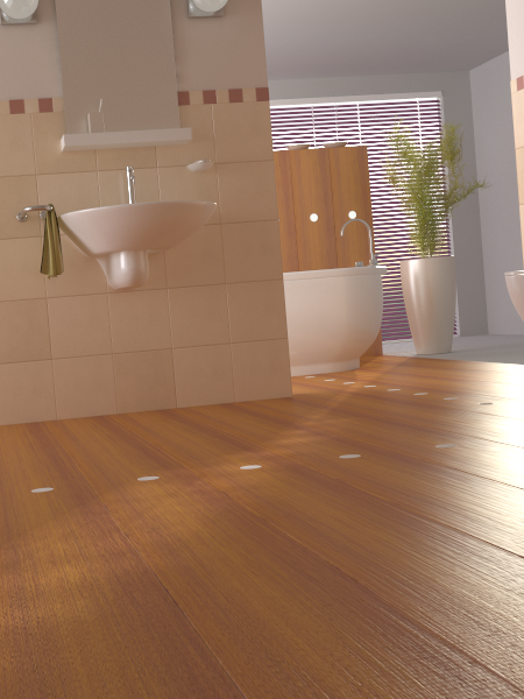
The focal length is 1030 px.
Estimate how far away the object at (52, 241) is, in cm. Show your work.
Edges: (51, 205), (51, 277)
Real span ≈ 30.3 cm
Apparent span = 277 - 205 = 72 px
Distance = focal length × real span / apparent span = 1030 × 30.3 / 72 = 433.5 cm
